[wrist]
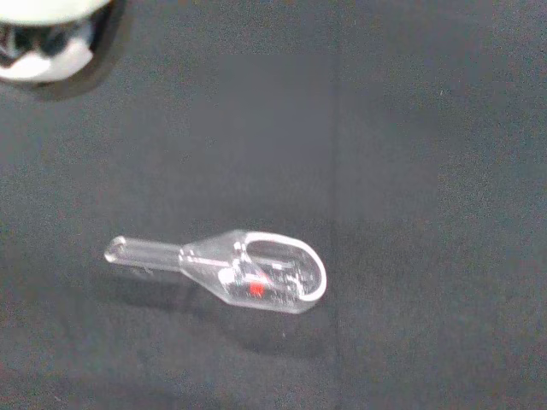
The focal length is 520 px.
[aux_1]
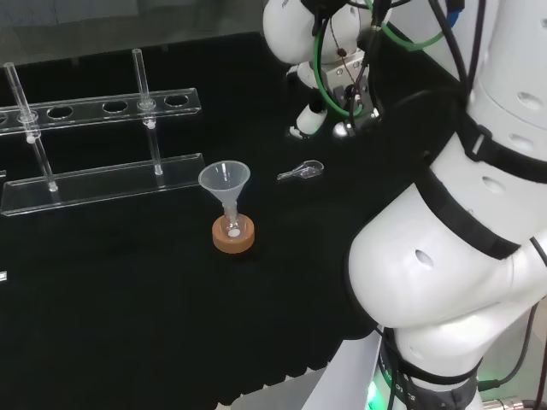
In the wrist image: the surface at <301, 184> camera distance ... 330 millimeters
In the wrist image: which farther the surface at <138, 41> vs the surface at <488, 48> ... The surface at <488, 48>
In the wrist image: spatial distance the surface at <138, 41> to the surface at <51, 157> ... 136 millimeters
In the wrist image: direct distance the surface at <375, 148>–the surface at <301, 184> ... 73 millimeters
